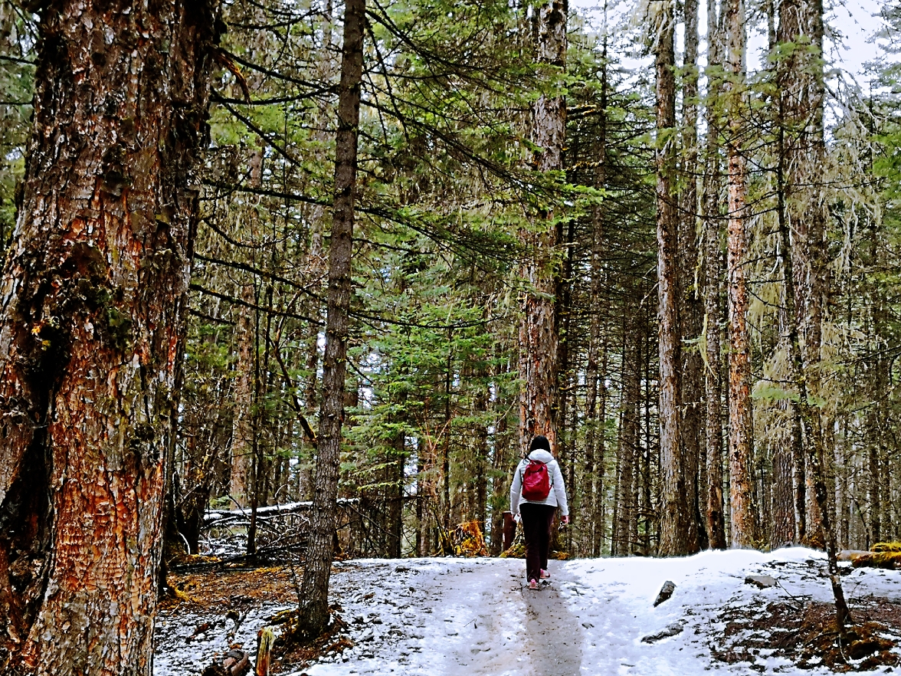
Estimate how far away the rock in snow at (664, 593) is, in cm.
669.1
